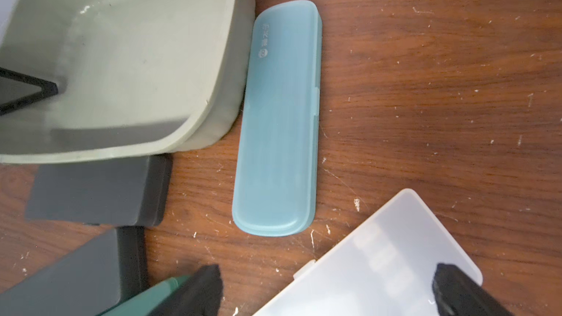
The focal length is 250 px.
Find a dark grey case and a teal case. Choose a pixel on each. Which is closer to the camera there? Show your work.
Dark grey case: pixel (98, 275), depth ≈ 24.7 cm
Teal case: pixel (275, 177), depth ≈ 21.4 cm
Comparison: 21.4 < 24.7
Answer: teal case
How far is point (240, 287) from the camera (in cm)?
21.9
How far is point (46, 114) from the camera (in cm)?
35.0
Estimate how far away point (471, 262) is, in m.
0.148
